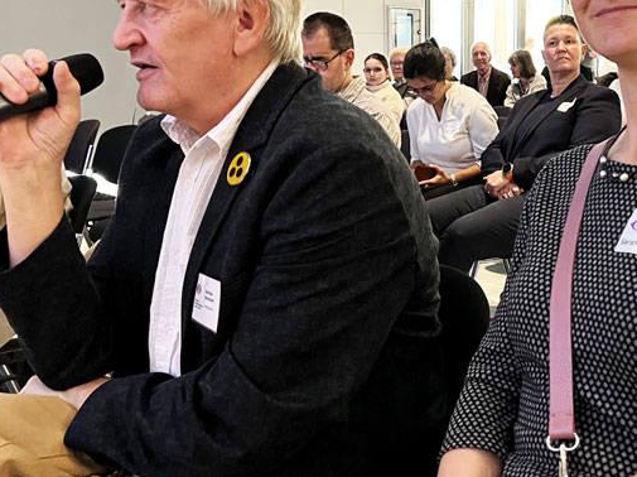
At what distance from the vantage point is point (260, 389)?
1224mm

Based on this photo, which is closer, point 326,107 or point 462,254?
point 326,107

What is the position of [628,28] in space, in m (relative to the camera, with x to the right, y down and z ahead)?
(0.39, -0.26, 1.02)

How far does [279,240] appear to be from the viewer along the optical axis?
1.26 metres

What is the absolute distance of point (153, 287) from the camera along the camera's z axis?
160cm

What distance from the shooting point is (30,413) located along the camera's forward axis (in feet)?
4.43

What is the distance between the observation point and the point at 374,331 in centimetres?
127

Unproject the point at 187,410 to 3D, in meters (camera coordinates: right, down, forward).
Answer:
(-0.18, 0.24, 1.26)

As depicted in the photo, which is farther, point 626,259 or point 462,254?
point 462,254

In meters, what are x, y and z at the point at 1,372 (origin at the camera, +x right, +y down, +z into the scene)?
(-0.94, 0.40, 2.80)

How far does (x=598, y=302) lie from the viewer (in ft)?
3.22

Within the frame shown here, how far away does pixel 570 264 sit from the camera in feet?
3.41

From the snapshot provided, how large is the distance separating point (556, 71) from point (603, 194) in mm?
3481

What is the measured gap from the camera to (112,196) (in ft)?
16.1

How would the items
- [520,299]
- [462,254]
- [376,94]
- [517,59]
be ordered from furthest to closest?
[517,59] > [376,94] > [462,254] > [520,299]

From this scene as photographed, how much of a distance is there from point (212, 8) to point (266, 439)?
67cm

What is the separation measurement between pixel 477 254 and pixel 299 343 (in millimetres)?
2833

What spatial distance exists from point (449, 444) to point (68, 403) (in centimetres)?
65

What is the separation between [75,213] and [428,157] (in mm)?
2257

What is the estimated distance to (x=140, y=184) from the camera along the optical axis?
1.63 m

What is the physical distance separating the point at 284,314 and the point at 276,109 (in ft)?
1.18

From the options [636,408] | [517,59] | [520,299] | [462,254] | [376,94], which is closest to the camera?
[636,408]

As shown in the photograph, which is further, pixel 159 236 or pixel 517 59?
pixel 517 59
